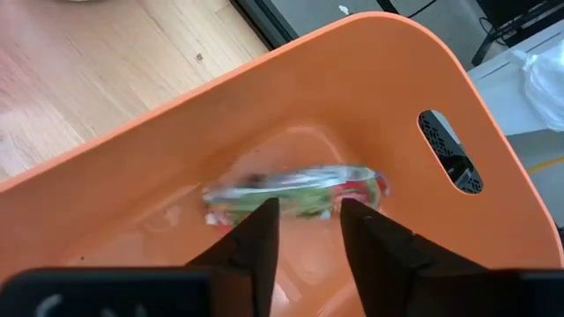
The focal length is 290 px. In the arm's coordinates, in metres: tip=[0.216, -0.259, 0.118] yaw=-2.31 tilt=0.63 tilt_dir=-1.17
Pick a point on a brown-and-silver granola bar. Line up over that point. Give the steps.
Brown-and-silver granola bar: at (295, 194)
Going straight down, the gripper lands at: (253, 214)
Error right in the image ≈ 0.027 m
Error up in the image ≈ 0.015 m
Image right, in the arm's axes = (cos(yaw), sin(yaw)) = (cos(-2.31), sin(-2.31)) = (-0.674, -0.739)
Image up, in the arm's axes = (-sin(yaw), cos(yaw)) = (0.739, -0.674)
Move = error right * image right + error up * image up = 0.027 * (-0.674, -0.739) + 0.015 * (0.739, -0.674) = (-0.007, -0.030) m
New position = tip + move = (0.216, -0.259) + (-0.007, -0.030) = (0.209, -0.289) m
Length of the move = sqrt((-0.007)^2 + (-0.030)^2) = 0.031 m
Already lined up (within 0.02 m)? 0.031 >= 0.02, so no
